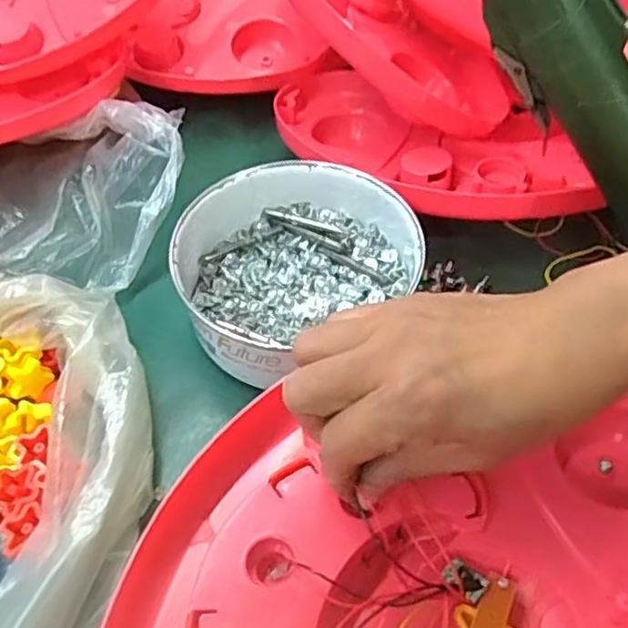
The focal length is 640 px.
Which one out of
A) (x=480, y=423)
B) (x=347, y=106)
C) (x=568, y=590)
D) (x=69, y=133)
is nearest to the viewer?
(x=480, y=423)

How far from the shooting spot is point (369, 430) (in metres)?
0.247

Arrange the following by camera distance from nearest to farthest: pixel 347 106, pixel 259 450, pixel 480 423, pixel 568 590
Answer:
pixel 480 423 → pixel 568 590 → pixel 259 450 → pixel 347 106

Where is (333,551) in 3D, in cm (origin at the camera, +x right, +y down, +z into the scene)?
(0.9, 10.6, 29.0)

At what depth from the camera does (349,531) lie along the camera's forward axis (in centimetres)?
29.5

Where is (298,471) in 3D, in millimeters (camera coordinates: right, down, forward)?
(-7, 75, 310)

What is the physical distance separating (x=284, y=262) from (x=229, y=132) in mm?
157

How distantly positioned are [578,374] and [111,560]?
0.752 feet

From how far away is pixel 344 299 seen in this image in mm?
396

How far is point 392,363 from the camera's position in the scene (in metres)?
0.247

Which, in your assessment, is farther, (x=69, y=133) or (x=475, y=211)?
(x=69, y=133)

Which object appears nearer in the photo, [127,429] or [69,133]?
[127,429]

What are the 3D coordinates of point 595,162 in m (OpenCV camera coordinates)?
(0.152, -0.082, 0.348)

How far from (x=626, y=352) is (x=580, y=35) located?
16.3 cm

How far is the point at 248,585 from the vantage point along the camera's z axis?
0.276 meters

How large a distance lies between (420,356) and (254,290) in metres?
0.186

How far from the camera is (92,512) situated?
0.298 m

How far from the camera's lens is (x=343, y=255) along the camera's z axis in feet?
1.346

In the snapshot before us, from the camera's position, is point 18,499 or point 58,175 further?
point 58,175

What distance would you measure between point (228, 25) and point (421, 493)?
0.421m

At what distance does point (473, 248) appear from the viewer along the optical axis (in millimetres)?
448

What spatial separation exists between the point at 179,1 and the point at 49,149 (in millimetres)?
172

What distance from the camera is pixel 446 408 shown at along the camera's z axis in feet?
0.774
